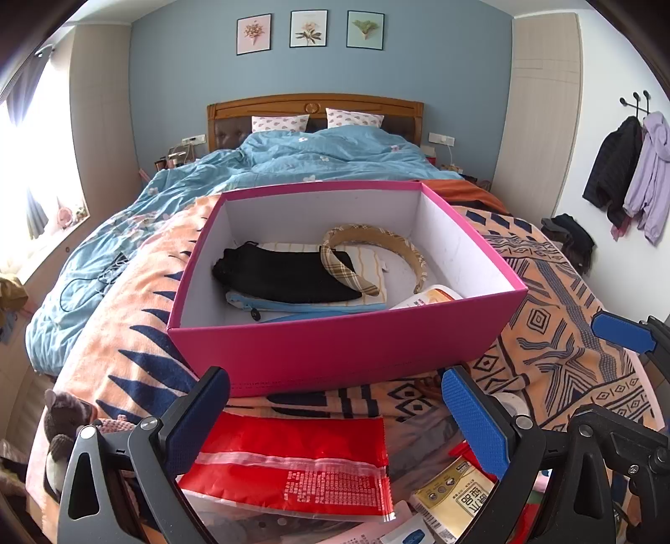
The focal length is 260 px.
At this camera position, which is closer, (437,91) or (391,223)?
(391,223)

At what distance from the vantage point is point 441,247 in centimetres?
32.6

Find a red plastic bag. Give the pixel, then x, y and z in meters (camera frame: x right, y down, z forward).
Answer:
[293, 456], at (-0.029, 0.109, 0.148)

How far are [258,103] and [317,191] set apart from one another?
1940mm

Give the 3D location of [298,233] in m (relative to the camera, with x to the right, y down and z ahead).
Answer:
(-0.056, -0.092, 0.373)

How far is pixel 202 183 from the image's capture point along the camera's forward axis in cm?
103.5

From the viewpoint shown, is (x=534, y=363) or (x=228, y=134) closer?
(x=534, y=363)

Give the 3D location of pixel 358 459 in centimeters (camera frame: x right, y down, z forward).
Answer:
(1.5, 11.2, 15.0)

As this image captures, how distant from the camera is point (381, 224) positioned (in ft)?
1.26

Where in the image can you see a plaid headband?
(377,241)

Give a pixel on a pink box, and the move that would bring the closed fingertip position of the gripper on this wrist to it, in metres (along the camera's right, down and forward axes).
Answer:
(335, 356), offset (-0.001, 0.010, 0.056)

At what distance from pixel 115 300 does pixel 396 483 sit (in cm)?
44.2

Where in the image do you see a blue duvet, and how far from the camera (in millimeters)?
(314, 159), 1182 millimeters

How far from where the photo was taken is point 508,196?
1.80 meters

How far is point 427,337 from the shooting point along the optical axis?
19.5cm

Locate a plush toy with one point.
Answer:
[63,423]

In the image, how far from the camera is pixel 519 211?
1696 mm

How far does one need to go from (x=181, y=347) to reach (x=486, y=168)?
2662mm

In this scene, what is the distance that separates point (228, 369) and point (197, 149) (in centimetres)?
244.6

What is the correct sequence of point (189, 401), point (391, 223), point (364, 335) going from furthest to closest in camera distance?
1. point (391, 223)
2. point (364, 335)
3. point (189, 401)

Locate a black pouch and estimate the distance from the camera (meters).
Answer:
(285, 272), 0.314 meters

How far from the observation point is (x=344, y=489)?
12.7 cm

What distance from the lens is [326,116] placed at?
1.65m
